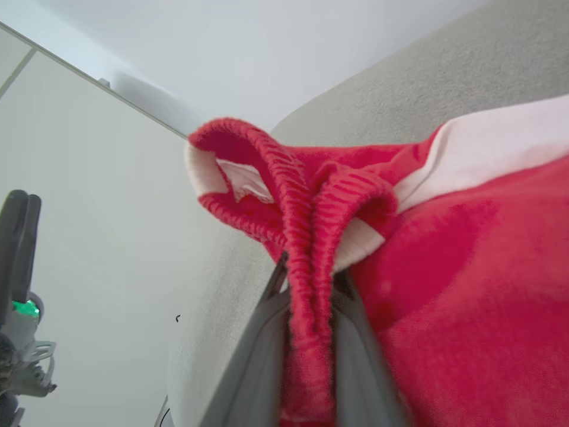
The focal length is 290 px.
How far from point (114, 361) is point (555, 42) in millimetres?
991

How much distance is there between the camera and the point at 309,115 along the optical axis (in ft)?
1.273

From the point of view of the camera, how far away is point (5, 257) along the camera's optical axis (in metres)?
0.177

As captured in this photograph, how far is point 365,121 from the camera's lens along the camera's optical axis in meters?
0.253

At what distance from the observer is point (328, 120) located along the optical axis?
0.321 metres

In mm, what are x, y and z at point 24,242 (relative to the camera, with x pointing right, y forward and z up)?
(-156, 184, -18)

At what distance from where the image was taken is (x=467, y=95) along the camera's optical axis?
0.171 metres

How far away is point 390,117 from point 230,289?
0.234 metres

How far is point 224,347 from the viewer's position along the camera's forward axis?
0.905 ft

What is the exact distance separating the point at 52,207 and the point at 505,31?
2.998ft

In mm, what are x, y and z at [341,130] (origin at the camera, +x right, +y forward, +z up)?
(56, 281, 82)

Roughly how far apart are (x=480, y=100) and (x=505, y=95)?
14 millimetres

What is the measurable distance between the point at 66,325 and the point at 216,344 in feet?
2.167

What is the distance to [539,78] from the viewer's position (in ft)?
0.450

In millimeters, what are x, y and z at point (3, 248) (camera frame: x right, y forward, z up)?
(-163, 177, -20)

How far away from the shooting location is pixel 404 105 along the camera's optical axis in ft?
0.720

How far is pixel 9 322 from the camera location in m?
0.176
